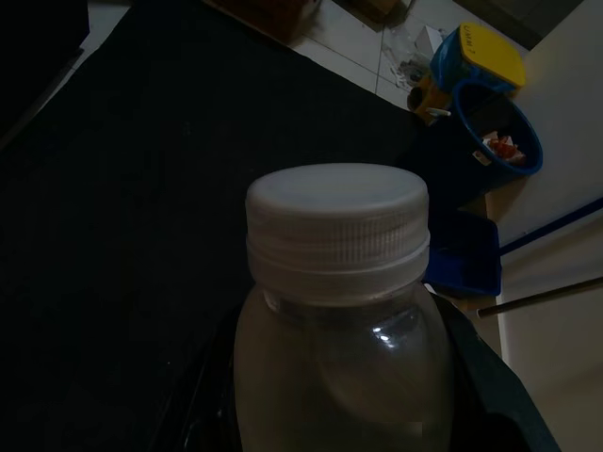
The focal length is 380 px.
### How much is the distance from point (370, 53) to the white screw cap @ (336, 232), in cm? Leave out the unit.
85.3

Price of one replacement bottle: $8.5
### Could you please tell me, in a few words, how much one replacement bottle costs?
$8.5

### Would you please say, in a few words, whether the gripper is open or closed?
Unclear, mostly hidden from view

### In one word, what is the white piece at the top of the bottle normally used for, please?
Sealing

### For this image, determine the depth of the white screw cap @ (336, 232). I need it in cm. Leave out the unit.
6.1

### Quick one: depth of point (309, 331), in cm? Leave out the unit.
6.3

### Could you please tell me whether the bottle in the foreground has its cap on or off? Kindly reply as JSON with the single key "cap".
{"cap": "on"}

